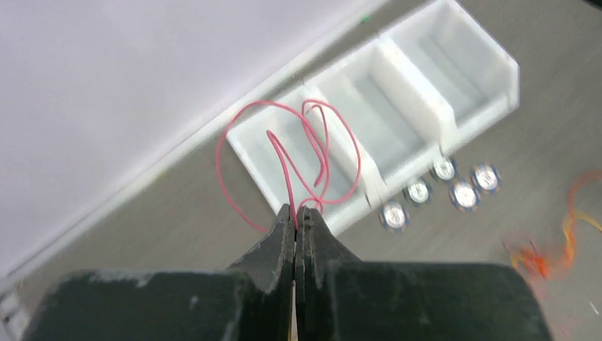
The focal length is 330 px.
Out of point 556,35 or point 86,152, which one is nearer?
point 86,152

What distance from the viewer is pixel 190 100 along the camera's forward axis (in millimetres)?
461

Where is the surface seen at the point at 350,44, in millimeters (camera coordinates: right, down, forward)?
(81, -206, 540)

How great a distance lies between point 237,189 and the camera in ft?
1.591

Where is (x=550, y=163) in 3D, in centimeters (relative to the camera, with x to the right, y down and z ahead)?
(35.8, -0.9, 46.7)

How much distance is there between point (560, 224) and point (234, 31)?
0.504 metres

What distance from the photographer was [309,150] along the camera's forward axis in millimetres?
489

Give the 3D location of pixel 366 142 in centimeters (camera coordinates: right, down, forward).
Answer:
(9.7, -4.1, 48.7)

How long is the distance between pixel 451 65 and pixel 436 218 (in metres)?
0.239

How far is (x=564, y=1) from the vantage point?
20.93 inches

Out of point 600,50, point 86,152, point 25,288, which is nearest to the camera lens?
point 86,152

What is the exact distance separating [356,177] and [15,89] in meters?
0.356

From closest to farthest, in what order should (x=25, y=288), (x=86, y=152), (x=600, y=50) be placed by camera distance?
(x=86, y=152)
(x=25, y=288)
(x=600, y=50)

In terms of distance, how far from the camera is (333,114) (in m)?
0.422

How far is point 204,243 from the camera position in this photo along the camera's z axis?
0.468 m

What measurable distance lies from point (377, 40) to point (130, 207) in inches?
16.56

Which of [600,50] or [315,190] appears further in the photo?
[600,50]

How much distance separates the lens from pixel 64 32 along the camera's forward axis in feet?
0.925

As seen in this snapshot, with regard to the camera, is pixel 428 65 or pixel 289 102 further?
pixel 428 65

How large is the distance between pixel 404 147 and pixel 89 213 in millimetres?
472

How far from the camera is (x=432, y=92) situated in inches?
16.54

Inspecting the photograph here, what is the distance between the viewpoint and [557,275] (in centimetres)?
43.0
